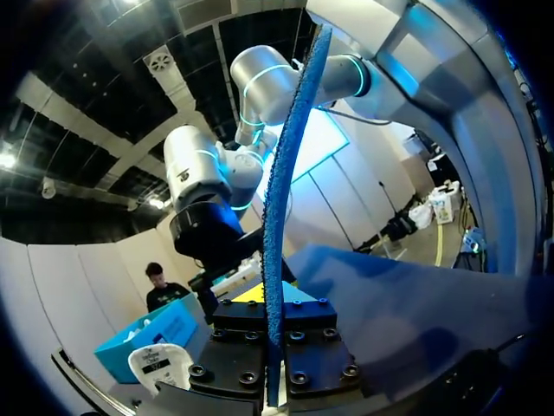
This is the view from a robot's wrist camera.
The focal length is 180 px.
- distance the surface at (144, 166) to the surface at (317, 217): 4.42 meters.
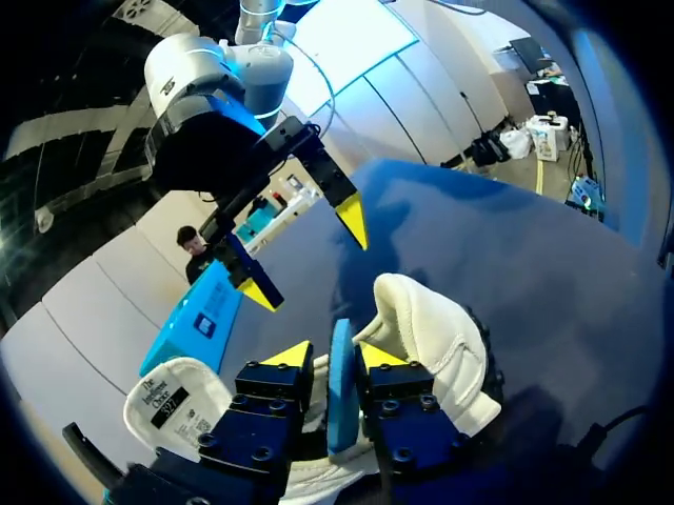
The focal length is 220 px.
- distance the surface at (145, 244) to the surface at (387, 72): 3.07 meters.
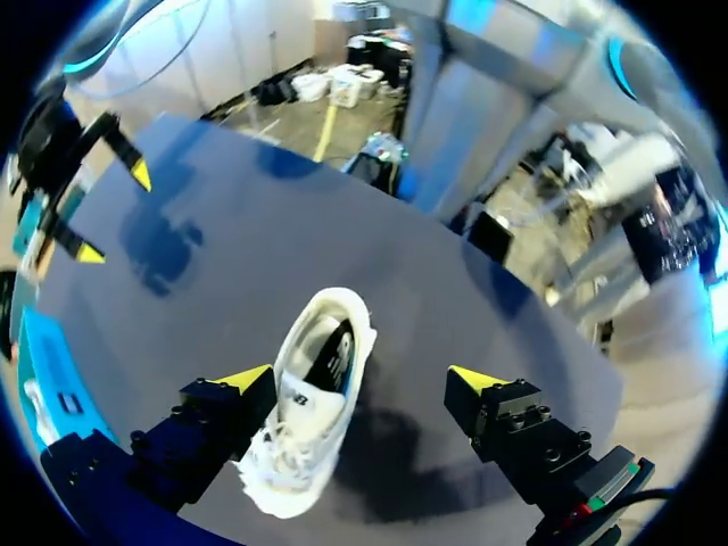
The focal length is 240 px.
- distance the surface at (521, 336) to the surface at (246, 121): 2.17 meters.
